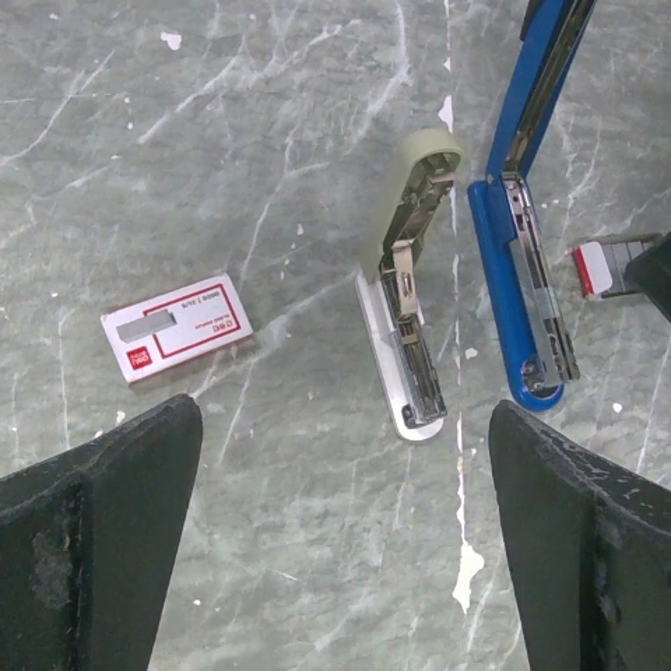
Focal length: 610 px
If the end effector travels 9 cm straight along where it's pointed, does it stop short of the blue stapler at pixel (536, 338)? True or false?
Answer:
true
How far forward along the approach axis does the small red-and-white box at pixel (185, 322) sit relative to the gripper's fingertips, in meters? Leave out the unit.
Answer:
0.123
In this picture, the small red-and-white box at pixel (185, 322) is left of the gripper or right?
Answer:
left
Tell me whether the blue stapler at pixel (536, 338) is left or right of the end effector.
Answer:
right
